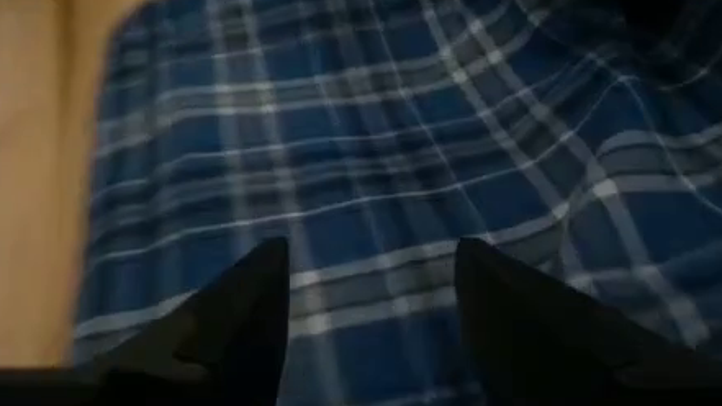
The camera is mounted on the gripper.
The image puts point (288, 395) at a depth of 16.3 centimeters.
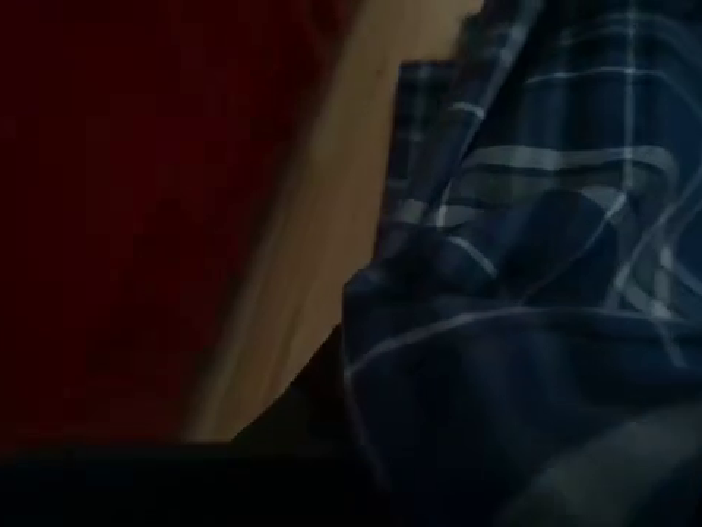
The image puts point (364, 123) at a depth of 25.9 centimeters.
